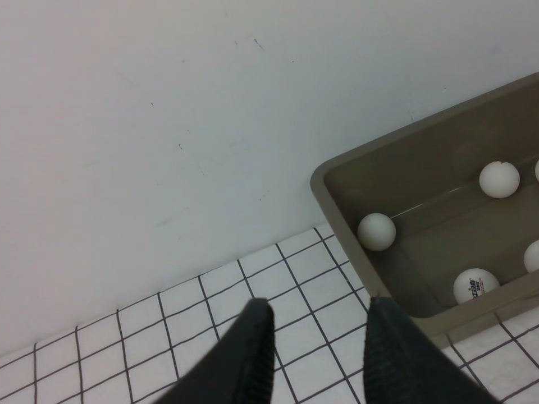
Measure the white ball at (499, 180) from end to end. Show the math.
True span ≈ 3.9 cm
Edge pixels: (499, 161), (499, 198)
Apparent span = 198 − 161 = 37 px
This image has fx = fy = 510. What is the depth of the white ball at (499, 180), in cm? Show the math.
Distance from the camera = focal length × true span / apparent span = 510 × 3.9 / 37 = 53.8 cm
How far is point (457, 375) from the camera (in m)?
0.082
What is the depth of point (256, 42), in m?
0.437
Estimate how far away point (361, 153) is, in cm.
52.0
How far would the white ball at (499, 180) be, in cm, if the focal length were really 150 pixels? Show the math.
Distance from the camera = focal length × true span / apparent span = 150 × 3.9 / 37 = 15.8 cm
